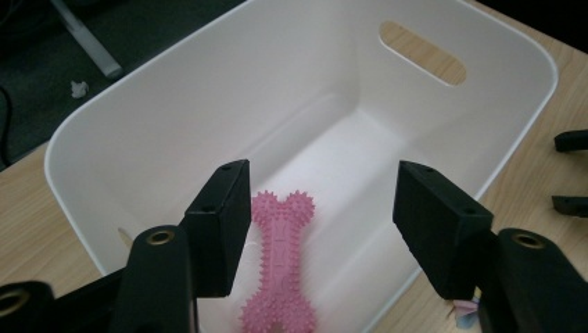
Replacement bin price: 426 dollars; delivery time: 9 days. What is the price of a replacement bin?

A replacement bin costs 426 dollars.

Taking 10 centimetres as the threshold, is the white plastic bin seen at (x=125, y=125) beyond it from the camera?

Yes.

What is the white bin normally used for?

It is normally used for storing and carrying things.

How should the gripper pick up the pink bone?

Grip it across its narrow middle.

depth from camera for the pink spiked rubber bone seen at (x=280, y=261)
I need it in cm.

23.9 centimetres.

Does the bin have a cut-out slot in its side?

Yes, it does.

